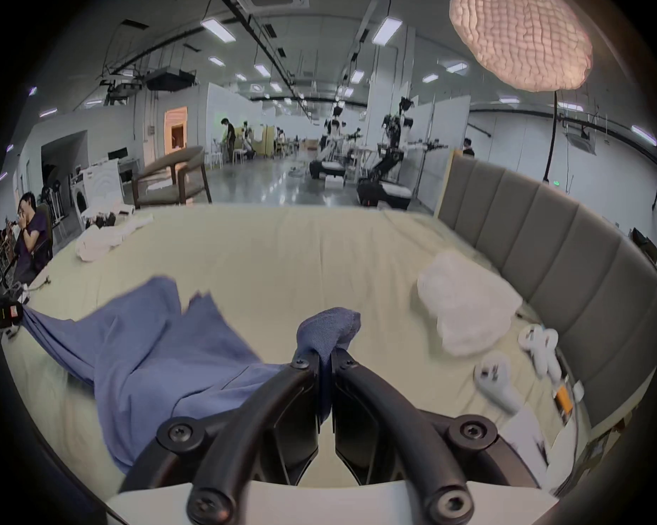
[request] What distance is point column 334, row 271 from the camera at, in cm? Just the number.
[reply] 47
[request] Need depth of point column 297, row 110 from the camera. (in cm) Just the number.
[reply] 564
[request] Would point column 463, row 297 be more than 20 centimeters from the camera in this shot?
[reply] yes
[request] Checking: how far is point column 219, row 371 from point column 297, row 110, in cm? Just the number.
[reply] 774
